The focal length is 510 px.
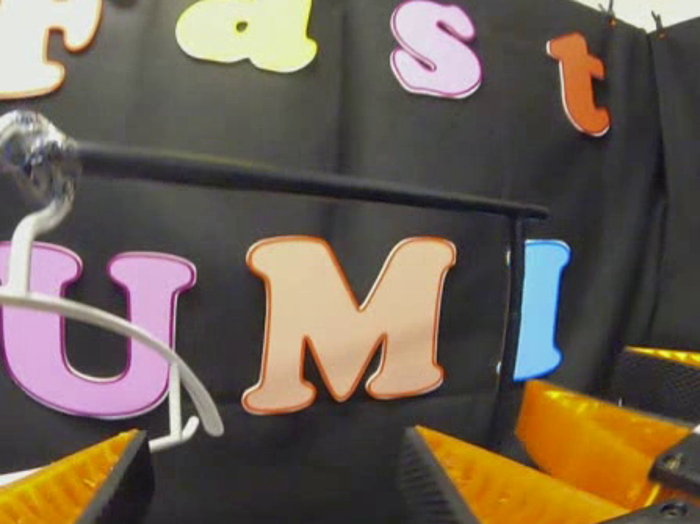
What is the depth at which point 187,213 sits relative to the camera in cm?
61.0

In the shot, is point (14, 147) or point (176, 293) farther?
point (176, 293)

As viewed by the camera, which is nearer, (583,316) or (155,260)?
(155,260)

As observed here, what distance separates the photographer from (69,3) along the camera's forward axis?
1.803ft

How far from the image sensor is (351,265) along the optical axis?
69.4cm

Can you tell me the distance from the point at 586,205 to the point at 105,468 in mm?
956

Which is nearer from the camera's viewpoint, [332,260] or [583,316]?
[332,260]

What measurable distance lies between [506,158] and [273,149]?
41.1 centimetres

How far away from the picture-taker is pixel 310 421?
69.0 centimetres

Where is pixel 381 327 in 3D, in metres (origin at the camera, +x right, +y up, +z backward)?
(0.045, -0.108, -0.703)

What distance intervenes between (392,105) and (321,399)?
509mm

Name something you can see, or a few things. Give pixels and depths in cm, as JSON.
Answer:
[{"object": "thin black horizontal clothes rail", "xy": [276, 179], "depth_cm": 24.8}]

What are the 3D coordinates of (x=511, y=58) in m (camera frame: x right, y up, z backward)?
(0.322, 0.430, -0.849)

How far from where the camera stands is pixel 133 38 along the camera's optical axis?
59.1 centimetres

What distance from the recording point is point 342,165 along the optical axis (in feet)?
2.276

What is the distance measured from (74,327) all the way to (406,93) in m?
0.629

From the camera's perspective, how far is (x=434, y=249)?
0.739 metres

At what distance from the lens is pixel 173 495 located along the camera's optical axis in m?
0.615
